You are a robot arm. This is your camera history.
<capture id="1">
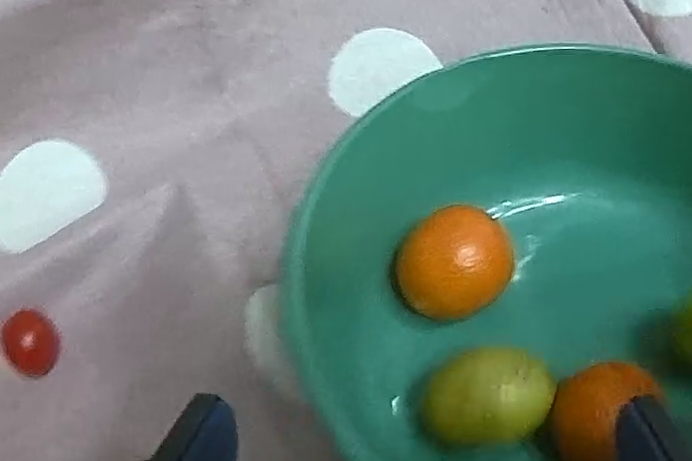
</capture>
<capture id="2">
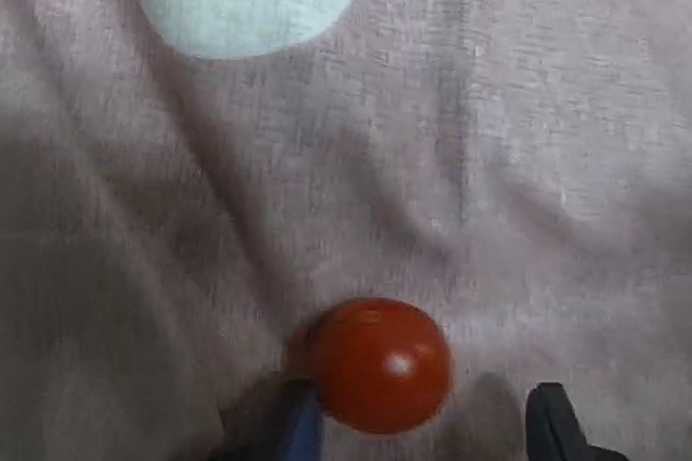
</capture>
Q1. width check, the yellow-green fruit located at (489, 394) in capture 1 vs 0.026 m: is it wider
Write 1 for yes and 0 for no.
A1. 1

